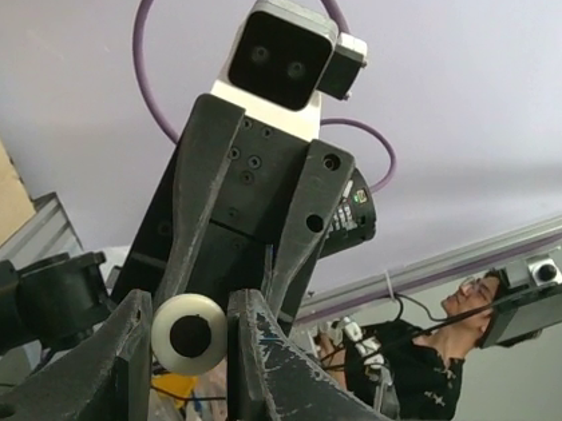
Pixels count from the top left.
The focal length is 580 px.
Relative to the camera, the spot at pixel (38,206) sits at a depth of 79.6 cm.
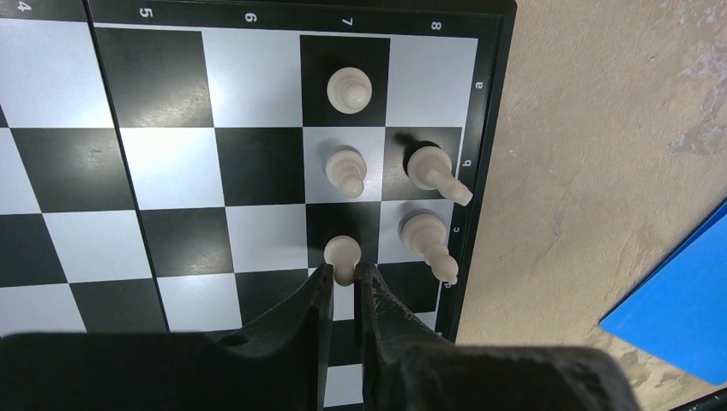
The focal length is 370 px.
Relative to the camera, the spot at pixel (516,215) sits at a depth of 19.1 cm.
